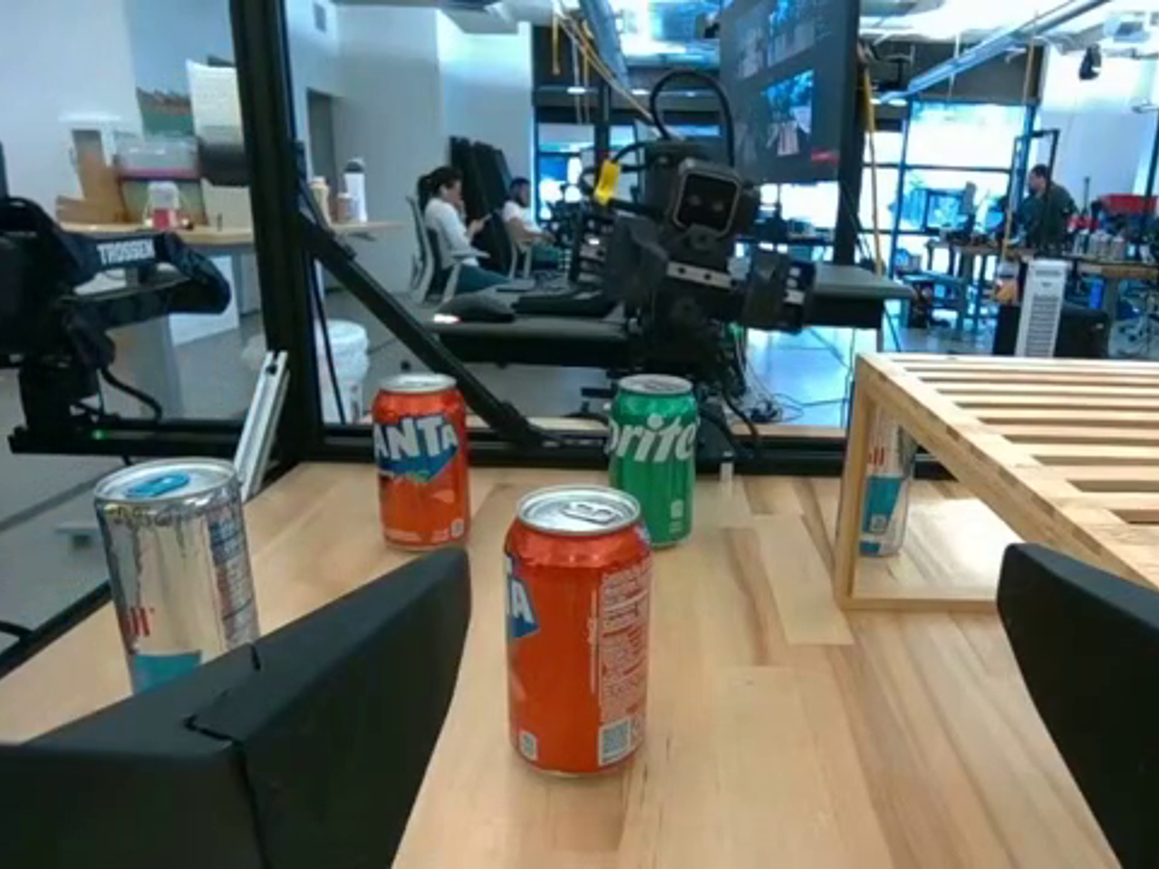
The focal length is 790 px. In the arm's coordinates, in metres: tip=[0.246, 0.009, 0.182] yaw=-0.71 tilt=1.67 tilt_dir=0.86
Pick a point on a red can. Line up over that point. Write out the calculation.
Red can: pixel (575, 541)
Where the gripper would land: below the picture
Gap right in the picture: about -0.045 m
Gap up in the picture: about 0.200 m
Picture right, in the arm's axes = (cos(yaw), sin(yaw)) = (cos(-0.71), sin(-0.71)) = (0.758, -0.652)
Picture up, in the arm's axes = (-sin(yaw), cos(yaw)) = (0.652, 0.758)
Move = gap right * picture right + gap up * picture up = -0.045 * (0.758, -0.652) + 0.200 * (0.652, 0.758) = (0.096, 0.181) m
New position = tip + move = (0.246, 0.009) + (0.096, 0.181) = (0.342, 0.190) m
Distance to move = sqrt(0.096^2 + 0.181^2) = 0.205 m
Lined up before moving (within 0.02 m)? 0.205 >= 0.02, so no
